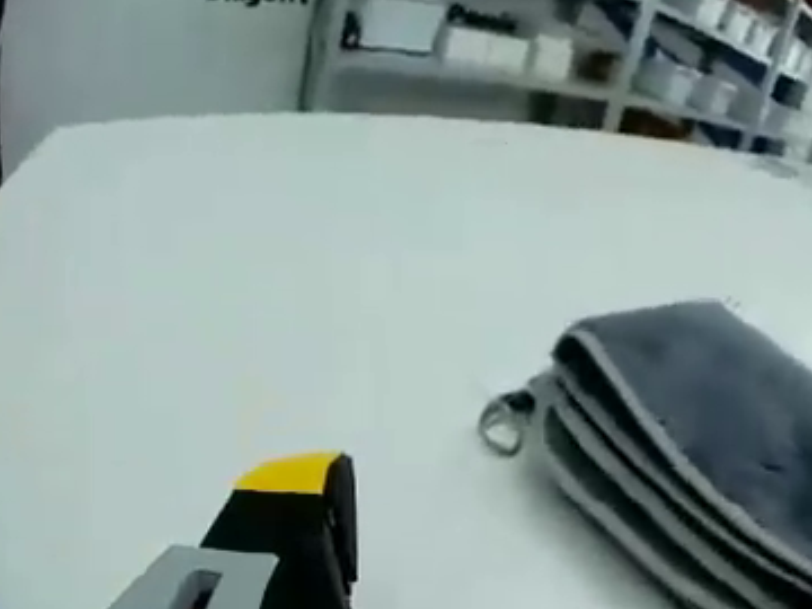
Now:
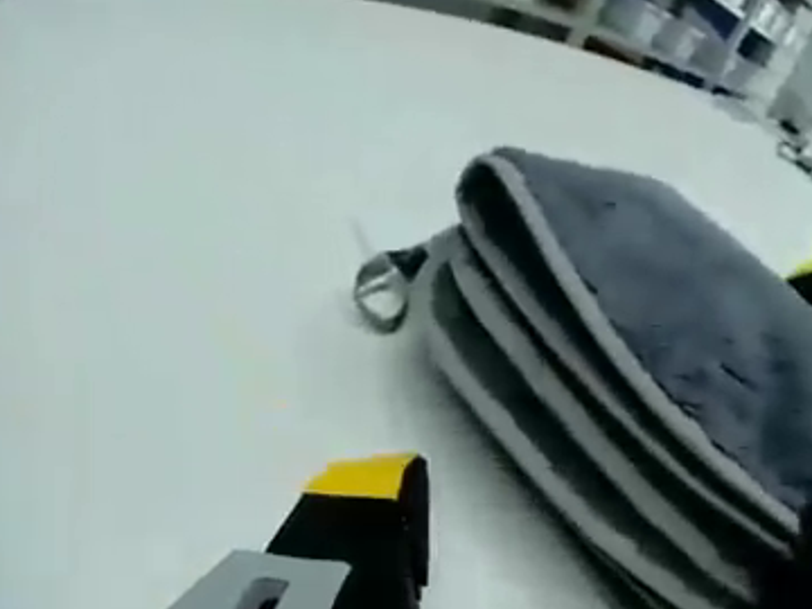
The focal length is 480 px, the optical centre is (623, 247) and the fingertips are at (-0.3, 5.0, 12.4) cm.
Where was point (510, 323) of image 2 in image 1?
[605, 449]
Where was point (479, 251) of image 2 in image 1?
[575, 397]
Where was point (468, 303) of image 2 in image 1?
[572, 436]
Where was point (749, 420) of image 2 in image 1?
[782, 498]
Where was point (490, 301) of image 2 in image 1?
[588, 433]
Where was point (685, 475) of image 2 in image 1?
[737, 545]
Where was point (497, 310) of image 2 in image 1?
[594, 440]
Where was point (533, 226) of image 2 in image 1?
[614, 382]
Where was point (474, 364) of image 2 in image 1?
[580, 477]
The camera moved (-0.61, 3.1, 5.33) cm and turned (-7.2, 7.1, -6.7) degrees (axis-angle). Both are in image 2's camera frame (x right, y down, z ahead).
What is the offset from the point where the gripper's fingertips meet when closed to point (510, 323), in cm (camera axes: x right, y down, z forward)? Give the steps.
Match in image 1: (605, 449)
Lens distortion: too large to triangulate
Estimated depth ≈ 13.4 cm
Right of the camera = (x - centre x) * depth / focal length = (510 - 623) * 13.4 / 480 = -3.2 cm
Down from the camera = (y - centre y) * depth / focal length = (323 - 247) * 13.4 / 480 = 2.1 cm
Offset = (right, down, depth) - fingertips = (-3.2, 2.1, 13.4) - (-0.3, 5.0, 12.4) = (-2.9, -2.9, 1.0) cm
Would the fingertips close on that exact spot? no
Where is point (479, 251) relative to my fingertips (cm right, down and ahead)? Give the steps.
Match in image 1: (575, 397)
Lens distortion: too large to triangulate
Estimated depth ≈ 13.8 cm
Right of the camera ≈ -4.3 cm
Down from the camera ≈ 0.1 cm
Offset = (right, down, depth) - fingertips = (-4.3, 0.1, 13.8) - (-0.3, 5.0, 12.4) = (-4.0, -4.9, 1.4) cm
Would the fingertips close on that exact spot? no
